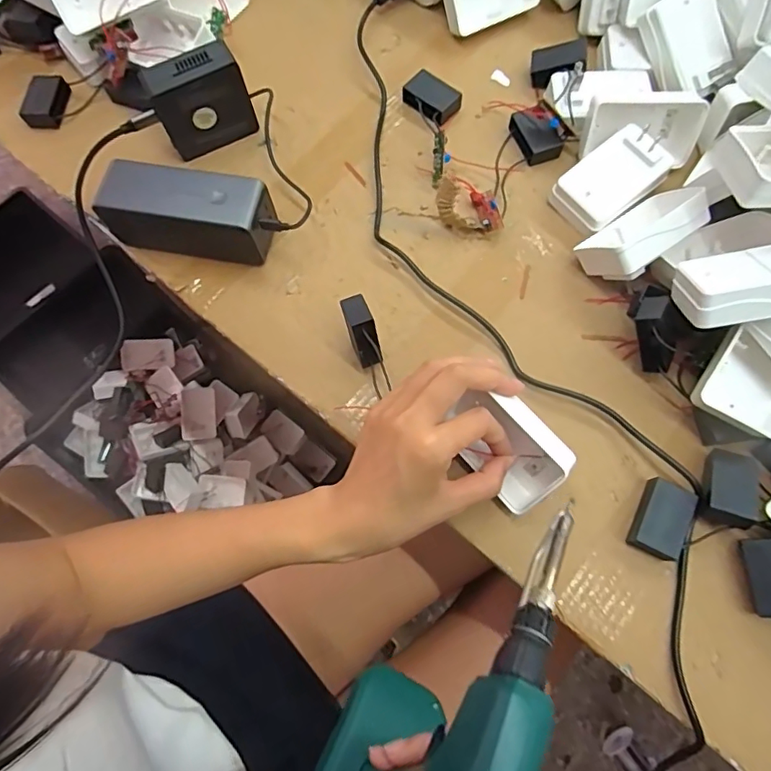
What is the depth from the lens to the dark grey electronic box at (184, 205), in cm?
42.9
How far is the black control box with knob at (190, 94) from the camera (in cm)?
45.4
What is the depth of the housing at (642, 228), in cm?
41.3
